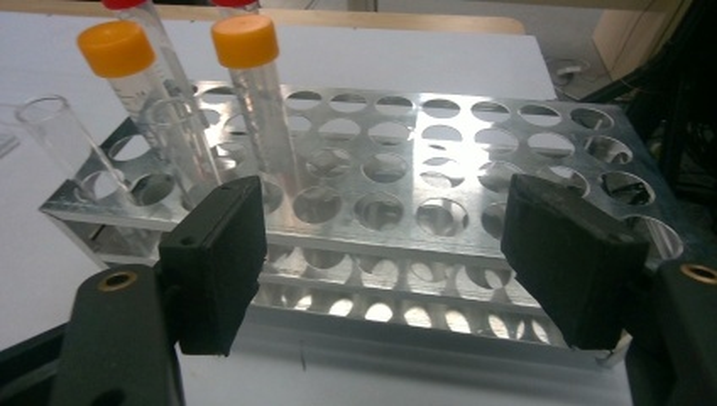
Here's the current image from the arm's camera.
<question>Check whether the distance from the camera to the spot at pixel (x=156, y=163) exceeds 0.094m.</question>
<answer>Yes</answer>
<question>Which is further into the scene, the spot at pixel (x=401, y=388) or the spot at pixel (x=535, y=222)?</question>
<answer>The spot at pixel (x=401, y=388)</answer>
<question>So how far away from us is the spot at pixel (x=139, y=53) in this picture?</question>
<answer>Approximately 0.124m</answer>
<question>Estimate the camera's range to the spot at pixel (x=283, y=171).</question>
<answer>Approximately 0.151m</answer>
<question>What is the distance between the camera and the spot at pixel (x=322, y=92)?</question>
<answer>Approximately 0.194m</answer>
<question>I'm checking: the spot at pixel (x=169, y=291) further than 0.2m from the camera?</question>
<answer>No</answer>
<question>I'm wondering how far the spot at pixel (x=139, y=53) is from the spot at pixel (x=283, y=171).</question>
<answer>Approximately 0.064m</answer>
